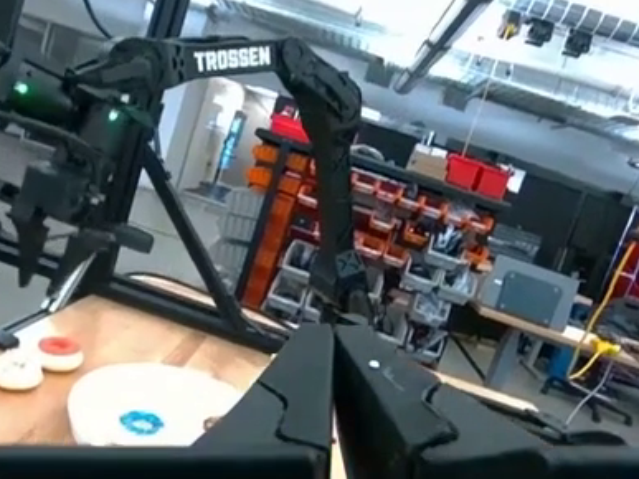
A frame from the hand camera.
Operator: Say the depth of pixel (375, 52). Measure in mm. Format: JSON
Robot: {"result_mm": 4520}
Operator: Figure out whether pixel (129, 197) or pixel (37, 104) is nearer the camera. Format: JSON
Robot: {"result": "pixel (37, 104)"}
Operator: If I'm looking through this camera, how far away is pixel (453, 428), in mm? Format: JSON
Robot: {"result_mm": 61}
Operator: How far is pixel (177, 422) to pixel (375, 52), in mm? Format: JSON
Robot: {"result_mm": 4434}
